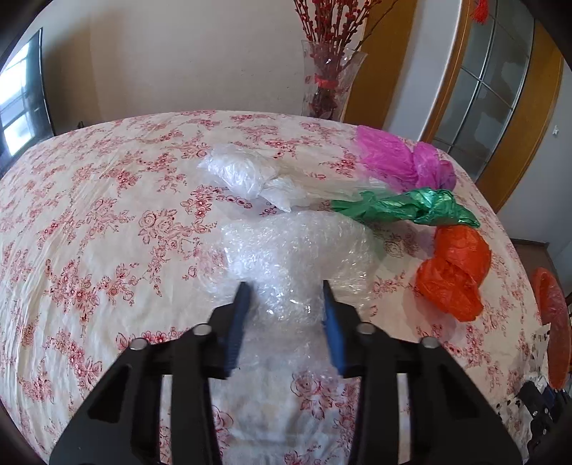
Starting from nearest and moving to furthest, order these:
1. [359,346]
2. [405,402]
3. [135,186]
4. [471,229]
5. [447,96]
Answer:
[359,346] → [405,402] → [471,229] → [135,186] → [447,96]

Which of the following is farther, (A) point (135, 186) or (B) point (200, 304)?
(A) point (135, 186)

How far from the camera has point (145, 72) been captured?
0.520 metres

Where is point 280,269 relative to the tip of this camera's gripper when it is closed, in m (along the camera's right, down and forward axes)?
(-0.002, -0.014, -0.008)

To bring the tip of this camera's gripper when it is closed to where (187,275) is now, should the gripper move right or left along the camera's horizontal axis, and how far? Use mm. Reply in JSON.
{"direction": "left", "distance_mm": 65}

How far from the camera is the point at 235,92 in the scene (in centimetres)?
64.0

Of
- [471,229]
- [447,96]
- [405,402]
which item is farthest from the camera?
[447,96]

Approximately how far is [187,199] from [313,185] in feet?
0.359

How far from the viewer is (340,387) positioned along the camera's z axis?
0.101 m

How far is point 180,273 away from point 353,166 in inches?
8.57

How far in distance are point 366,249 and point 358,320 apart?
0.072 meters

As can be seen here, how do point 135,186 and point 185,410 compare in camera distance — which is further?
point 135,186

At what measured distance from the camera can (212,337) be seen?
7.5 cm

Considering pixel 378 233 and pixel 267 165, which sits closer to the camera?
pixel 267 165

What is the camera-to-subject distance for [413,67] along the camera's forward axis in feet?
1.708

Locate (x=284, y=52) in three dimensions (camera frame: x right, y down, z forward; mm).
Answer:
(-5, -576, 532)

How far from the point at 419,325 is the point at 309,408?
0.097 metres

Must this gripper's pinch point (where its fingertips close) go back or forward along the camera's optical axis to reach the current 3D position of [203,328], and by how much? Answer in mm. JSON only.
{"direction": "back", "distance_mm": 53}

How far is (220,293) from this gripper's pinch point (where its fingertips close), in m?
0.041

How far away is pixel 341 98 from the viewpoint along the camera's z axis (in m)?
0.402

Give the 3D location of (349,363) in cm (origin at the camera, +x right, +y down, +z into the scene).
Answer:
(2.2, 4.5, 6.4)

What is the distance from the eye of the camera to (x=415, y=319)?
0.432 feet

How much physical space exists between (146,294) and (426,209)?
21.7 cm

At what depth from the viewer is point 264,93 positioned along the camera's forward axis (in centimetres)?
65.0

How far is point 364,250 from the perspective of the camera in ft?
0.482

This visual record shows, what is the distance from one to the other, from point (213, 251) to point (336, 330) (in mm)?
103

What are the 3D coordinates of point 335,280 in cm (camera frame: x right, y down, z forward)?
(3.1, 3.0, 13.3)
